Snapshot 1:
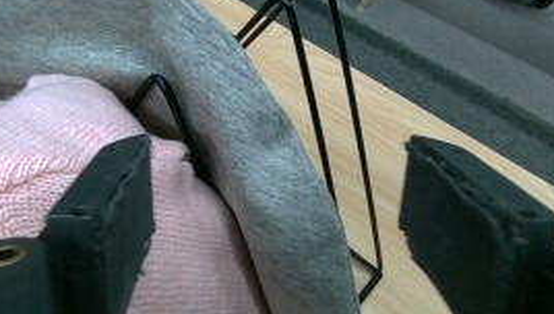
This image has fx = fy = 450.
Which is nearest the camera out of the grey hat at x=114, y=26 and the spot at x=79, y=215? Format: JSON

{"estimate": "spot at x=79, y=215"}

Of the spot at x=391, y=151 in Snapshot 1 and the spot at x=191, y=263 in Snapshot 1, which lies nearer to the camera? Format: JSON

{"estimate": "spot at x=191, y=263 in Snapshot 1"}

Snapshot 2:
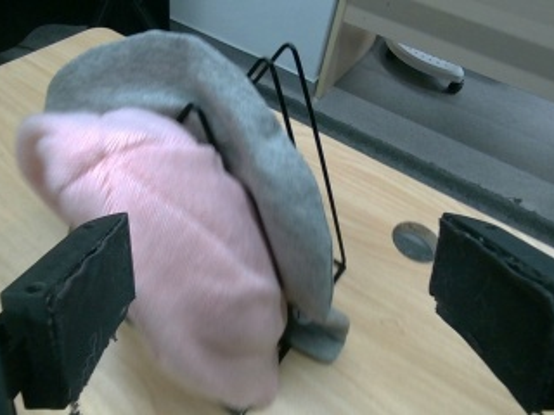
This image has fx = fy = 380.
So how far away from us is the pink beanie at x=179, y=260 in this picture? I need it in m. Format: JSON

{"estimate_m": 0.138}

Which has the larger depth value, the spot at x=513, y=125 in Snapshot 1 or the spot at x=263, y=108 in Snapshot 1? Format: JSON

{"estimate": "spot at x=513, y=125 in Snapshot 1"}

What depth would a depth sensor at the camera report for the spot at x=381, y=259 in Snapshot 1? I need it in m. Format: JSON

{"estimate_m": 0.302}

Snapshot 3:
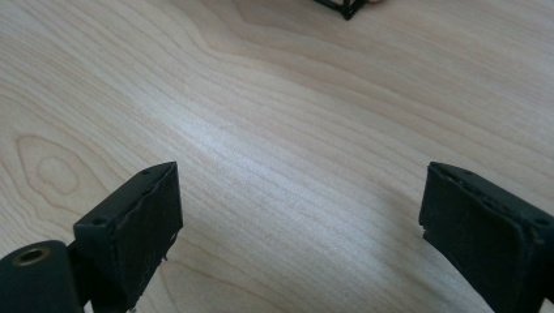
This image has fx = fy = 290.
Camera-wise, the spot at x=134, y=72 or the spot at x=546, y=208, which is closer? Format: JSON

{"estimate": "spot at x=546, y=208"}

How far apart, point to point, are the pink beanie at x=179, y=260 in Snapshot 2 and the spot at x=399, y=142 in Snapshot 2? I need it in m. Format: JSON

{"estimate_m": 1.404}

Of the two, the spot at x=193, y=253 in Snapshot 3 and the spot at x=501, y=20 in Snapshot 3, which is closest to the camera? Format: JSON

{"estimate": "spot at x=193, y=253 in Snapshot 3"}

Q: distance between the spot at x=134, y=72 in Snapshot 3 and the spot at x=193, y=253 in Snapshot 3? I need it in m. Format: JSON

{"estimate_m": 0.098}

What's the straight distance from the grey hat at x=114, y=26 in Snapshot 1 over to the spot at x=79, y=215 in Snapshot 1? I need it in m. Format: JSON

{"estimate_m": 0.097}

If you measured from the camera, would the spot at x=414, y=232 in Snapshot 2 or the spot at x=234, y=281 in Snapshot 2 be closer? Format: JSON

{"estimate": "spot at x=234, y=281 in Snapshot 2"}

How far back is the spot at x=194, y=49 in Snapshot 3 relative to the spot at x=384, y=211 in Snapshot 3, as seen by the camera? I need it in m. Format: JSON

{"estimate_m": 0.039}

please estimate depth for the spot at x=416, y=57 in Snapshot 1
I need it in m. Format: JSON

{"estimate_m": 1.341}

